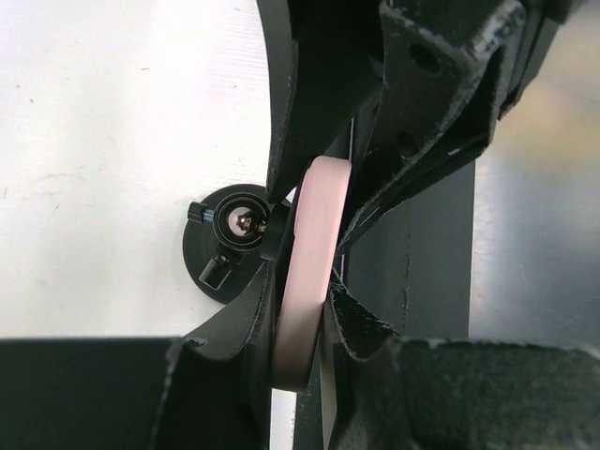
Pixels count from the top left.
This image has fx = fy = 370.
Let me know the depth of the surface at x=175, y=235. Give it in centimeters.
33.1 centimeters, roughly.
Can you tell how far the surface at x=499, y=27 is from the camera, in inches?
Somewhere near 2.4 inches.
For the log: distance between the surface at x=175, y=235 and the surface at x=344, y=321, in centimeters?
Best guess: 27.2 centimeters.
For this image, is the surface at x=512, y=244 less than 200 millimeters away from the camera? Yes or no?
no
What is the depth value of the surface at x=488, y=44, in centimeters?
Depth: 6.2 centimeters.
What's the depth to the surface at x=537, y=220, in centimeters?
Roughly 38.7 centimeters from the viewpoint.
